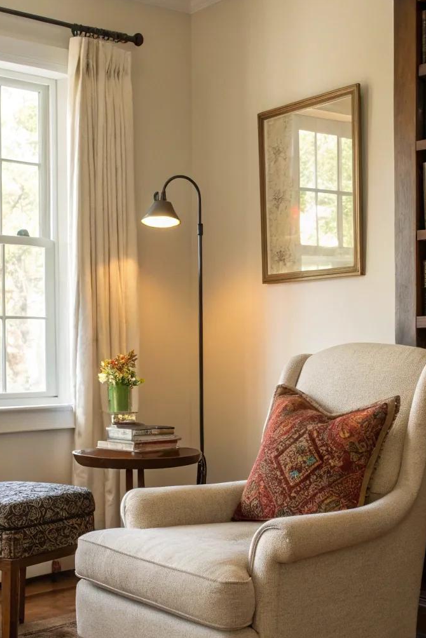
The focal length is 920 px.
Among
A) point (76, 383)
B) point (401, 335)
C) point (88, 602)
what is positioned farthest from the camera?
point (76, 383)

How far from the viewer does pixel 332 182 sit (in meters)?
3.88

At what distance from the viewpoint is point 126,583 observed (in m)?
2.52

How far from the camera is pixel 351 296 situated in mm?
3821

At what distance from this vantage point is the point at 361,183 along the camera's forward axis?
3762 millimetres

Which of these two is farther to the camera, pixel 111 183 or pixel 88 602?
pixel 111 183

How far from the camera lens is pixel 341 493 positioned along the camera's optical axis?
2.62m

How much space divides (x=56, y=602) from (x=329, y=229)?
1.92 meters

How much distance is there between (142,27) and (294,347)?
176cm

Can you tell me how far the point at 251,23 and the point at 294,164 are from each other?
30.6 inches

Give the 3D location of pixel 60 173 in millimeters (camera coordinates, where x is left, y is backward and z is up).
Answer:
(719, -4393, 684)

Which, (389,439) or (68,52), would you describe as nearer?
(389,439)

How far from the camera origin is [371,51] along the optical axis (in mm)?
3765

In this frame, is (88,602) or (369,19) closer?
(88,602)

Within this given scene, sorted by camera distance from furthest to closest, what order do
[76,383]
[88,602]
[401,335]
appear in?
[76,383] > [401,335] > [88,602]

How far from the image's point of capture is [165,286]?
4619mm

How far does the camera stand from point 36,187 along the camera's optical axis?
4.38 m

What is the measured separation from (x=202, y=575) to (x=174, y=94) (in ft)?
9.83

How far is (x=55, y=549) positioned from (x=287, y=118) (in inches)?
83.6

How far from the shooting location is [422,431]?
2.68 meters

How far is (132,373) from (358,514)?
5.13ft

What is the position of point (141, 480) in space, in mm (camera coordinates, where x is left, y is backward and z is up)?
(286, -3652, -647)

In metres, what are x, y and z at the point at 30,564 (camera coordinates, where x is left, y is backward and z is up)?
(0.62, -3.09, -0.83)
